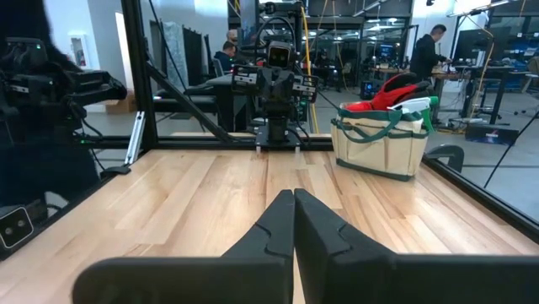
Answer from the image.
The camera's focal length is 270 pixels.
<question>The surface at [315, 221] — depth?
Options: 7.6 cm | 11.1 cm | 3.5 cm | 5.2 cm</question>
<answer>7.6 cm</answer>
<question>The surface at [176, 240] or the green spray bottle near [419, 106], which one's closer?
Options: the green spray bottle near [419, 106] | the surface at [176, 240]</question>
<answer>the surface at [176, 240]</answer>
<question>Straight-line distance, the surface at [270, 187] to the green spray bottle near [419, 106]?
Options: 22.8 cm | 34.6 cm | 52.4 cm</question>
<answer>34.6 cm</answer>
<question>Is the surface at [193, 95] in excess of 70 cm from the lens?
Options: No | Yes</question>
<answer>Yes</answer>
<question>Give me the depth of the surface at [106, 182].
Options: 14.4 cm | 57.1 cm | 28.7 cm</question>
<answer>57.1 cm</answer>
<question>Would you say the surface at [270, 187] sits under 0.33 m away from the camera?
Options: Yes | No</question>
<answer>No</answer>
